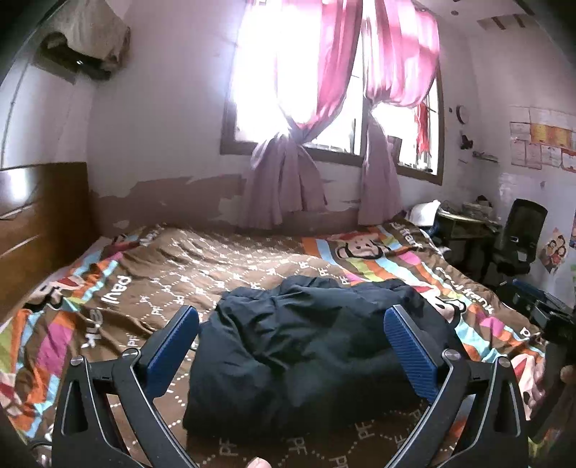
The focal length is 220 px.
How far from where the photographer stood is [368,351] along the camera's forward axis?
0.938 ft

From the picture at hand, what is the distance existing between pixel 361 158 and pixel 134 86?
155.6 centimetres

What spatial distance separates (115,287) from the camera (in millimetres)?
559

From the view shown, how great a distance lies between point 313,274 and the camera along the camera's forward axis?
0.668 metres

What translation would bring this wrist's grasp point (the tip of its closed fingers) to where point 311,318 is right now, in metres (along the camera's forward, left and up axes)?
(0.209, -0.034, -0.091)

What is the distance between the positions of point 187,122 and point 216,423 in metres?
1.310

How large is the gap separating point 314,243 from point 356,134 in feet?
2.739

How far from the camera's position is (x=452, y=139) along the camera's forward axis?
1450 mm

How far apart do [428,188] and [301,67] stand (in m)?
1.331

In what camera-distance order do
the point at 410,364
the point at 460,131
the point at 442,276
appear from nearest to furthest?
the point at 410,364, the point at 442,276, the point at 460,131

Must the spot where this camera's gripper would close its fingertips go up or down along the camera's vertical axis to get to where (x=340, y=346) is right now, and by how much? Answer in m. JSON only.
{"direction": "down", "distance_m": 0.120}

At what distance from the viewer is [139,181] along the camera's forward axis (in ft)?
3.416

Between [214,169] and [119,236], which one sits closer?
[119,236]

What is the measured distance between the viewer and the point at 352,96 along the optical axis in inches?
47.69

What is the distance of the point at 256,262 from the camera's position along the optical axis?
2.559ft

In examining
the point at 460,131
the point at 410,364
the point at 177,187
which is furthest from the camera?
the point at 460,131

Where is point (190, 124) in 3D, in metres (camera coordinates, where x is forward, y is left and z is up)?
(1.021, 0.561, 0.656)

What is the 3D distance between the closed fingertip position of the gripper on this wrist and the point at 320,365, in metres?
0.201

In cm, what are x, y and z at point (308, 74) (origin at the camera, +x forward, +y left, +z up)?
(101.2, -10.9, 97.3)

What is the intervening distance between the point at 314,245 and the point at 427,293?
0.597 metres

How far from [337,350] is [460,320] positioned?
62.2 cm

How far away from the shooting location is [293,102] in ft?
3.543

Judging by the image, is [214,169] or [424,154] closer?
[214,169]

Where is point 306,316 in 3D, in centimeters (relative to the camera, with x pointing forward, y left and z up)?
(34.2, -2.7, -12.3)

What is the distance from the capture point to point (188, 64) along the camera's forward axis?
0.882m

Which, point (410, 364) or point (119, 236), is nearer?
point (410, 364)

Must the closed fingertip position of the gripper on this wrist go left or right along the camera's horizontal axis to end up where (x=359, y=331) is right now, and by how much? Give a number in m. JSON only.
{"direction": "right", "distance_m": 0.107}
